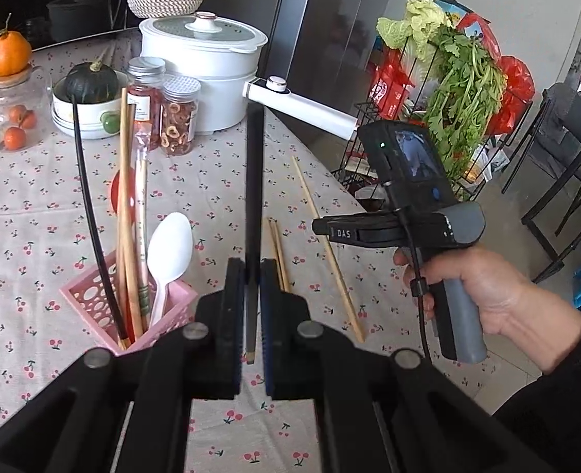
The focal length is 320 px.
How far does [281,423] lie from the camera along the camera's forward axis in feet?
0.86

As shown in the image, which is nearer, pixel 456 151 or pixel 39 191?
pixel 39 191

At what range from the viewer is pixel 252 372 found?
293 mm

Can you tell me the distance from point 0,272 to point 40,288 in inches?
2.48

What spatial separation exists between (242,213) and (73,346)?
0.928 feet

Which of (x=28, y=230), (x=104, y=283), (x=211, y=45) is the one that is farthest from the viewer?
(x=211, y=45)

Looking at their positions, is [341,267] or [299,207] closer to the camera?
[341,267]

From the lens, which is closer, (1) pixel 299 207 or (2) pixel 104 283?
(2) pixel 104 283

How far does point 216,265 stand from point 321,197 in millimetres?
220

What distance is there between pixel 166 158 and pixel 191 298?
321mm

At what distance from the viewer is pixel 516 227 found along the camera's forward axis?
1.40 meters

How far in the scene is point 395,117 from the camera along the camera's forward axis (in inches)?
21.64

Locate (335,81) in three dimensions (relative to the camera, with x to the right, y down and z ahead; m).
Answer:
(0.174, -0.549, 1.039)

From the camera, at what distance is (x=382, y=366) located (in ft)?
0.25

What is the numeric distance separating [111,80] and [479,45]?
59.3 centimetres

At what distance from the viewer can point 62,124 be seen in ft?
1.28

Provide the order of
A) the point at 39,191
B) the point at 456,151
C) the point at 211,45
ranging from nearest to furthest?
the point at 39,191
the point at 211,45
the point at 456,151

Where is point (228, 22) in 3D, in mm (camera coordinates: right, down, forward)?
(-115, -425, 519)

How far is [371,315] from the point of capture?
0.37 metres

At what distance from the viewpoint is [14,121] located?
346 mm

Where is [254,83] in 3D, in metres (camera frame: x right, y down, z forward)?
(-0.059, -0.264, 0.501)

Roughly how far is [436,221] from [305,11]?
62.5 centimetres

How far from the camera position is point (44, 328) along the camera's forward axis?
24.0cm
